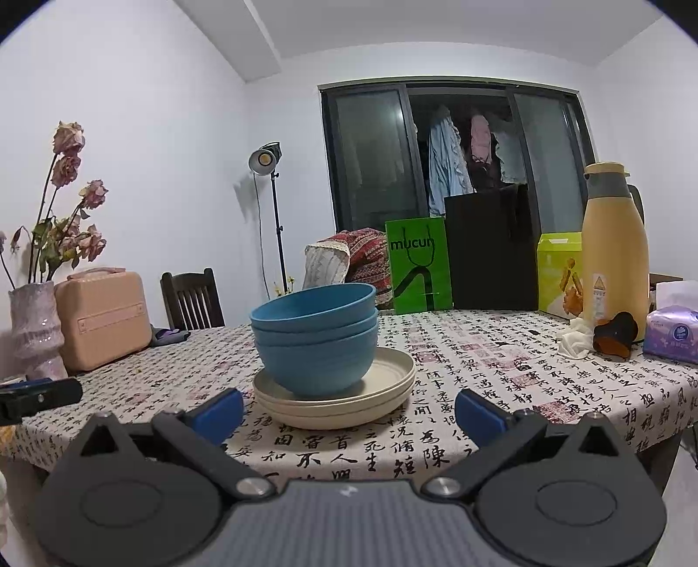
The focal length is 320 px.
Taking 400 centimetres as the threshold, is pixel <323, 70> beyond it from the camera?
No.
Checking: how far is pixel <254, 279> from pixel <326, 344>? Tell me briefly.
distance from pixel <254, 279> to pixel <326, 344> is roughly 211 centimetres
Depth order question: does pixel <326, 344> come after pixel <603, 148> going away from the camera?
No.
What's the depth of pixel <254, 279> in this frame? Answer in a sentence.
The distance from the camera to pixel <254, 279> comes out to 233 centimetres.
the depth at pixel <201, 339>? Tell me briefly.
Measured from the camera, pixel <201, 339> is 94 centimetres away.
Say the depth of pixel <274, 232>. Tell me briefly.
Measured from the camera, pixel <274, 232> is 229 centimetres away.
